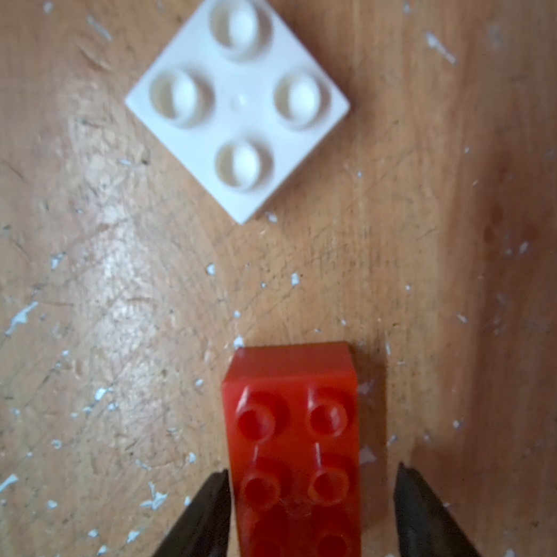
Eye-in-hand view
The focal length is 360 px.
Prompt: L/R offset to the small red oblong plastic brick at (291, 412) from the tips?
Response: Left by 0.6 cm

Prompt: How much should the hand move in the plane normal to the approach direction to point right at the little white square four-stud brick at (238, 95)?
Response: Left by 1.6 cm; up by 8.8 cm

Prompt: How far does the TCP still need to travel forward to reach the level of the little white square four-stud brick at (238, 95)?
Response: 1.6 cm

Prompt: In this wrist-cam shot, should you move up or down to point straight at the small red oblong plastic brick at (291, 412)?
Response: Up

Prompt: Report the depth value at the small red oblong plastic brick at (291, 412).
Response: 8.3 cm

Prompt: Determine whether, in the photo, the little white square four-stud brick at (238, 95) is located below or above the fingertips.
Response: Above

